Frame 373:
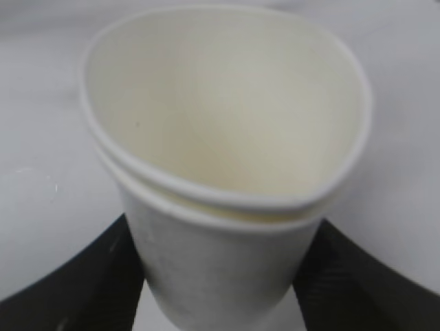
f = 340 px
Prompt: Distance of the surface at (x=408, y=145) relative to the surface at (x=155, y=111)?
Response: 17 centimeters

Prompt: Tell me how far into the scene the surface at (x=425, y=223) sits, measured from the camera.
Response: 17 centimeters

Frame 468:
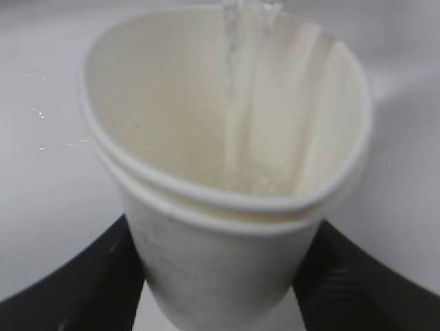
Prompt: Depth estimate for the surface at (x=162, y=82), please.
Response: 11 centimeters

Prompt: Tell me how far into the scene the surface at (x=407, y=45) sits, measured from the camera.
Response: 25 centimeters

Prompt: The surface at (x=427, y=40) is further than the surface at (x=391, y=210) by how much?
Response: 8 centimeters

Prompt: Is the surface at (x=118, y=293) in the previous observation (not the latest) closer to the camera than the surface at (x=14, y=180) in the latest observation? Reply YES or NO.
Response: YES

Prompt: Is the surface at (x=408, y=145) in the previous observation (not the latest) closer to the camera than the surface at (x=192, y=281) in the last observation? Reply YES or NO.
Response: NO

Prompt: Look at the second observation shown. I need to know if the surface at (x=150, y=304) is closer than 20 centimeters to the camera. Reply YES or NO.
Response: YES

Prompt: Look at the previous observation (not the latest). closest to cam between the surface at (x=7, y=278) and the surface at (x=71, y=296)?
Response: the surface at (x=71, y=296)

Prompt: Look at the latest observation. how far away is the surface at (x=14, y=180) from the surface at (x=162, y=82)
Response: 16 centimeters

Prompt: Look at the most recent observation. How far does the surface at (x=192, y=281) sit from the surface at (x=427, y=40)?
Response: 25 centimeters

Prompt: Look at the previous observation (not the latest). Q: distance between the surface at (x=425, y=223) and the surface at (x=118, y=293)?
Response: 16 centimeters

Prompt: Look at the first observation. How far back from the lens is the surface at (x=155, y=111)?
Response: 11 centimeters

